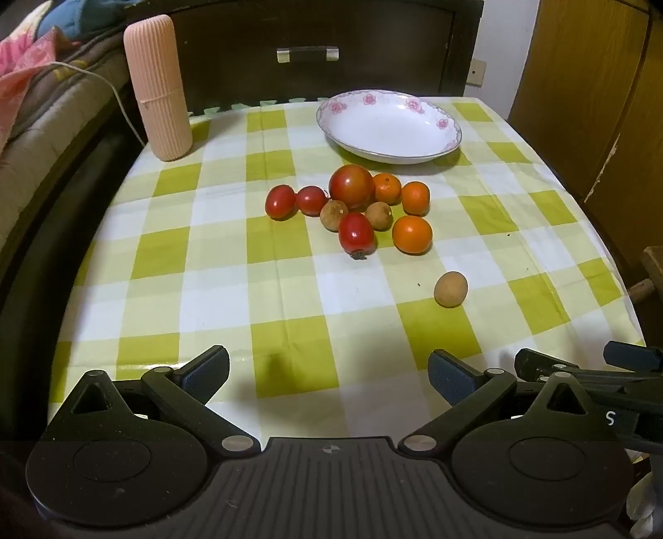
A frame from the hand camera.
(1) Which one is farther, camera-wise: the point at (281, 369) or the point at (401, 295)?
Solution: point at (401, 295)
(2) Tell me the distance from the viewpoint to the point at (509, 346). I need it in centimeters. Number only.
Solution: 21.7
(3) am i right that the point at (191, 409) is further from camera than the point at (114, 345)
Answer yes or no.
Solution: No.
